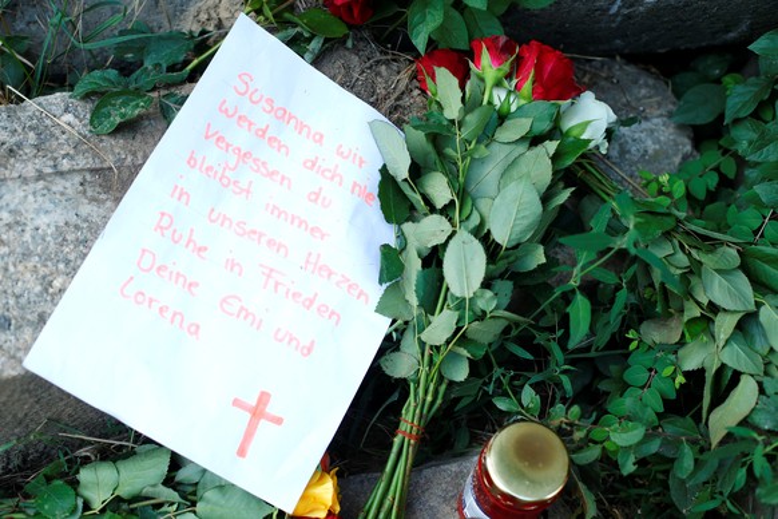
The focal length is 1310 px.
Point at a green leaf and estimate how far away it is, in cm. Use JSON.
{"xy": [733, 408], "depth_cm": 91.6}
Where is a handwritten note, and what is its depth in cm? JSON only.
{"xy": [234, 273], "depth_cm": 93.3}
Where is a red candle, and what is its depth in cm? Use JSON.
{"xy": [516, 474], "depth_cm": 84.0}
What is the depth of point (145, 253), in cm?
91.7
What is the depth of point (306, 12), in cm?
98.3
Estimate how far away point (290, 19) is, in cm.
99.5
